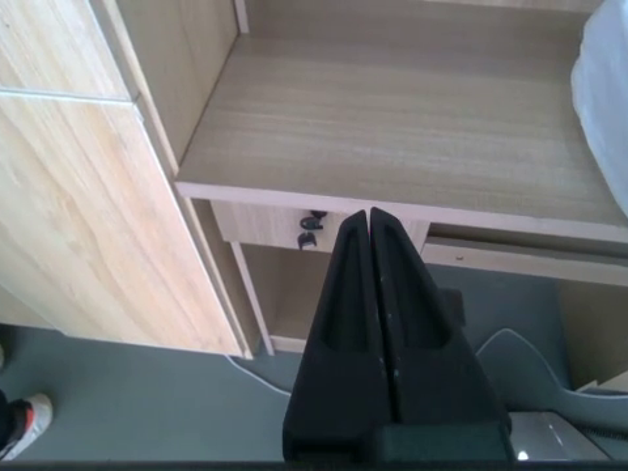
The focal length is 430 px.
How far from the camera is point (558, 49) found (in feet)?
2.206

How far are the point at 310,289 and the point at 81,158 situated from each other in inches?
26.19

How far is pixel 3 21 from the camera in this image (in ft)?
1.205

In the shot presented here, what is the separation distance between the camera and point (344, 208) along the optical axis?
0.504 metres

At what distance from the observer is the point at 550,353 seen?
108.3 cm

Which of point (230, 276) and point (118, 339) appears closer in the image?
point (230, 276)

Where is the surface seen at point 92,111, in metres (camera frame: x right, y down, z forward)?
(-0.224, -0.125, 0.439)

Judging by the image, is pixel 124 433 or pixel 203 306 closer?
pixel 203 306

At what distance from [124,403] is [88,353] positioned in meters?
0.185

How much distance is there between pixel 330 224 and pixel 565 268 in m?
0.333

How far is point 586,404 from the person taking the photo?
1011 millimetres

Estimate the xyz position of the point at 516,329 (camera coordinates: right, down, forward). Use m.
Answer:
(0.544, 0.253, 1.125)

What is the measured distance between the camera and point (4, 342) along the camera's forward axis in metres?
1.165

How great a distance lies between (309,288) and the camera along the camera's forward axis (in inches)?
42.17

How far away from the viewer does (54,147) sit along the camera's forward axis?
491mm

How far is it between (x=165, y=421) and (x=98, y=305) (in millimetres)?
352

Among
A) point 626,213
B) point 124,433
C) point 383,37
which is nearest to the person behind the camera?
point 626,213

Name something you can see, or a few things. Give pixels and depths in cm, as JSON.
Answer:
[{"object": "small black lock", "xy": [310, 224], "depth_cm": 53.9}]
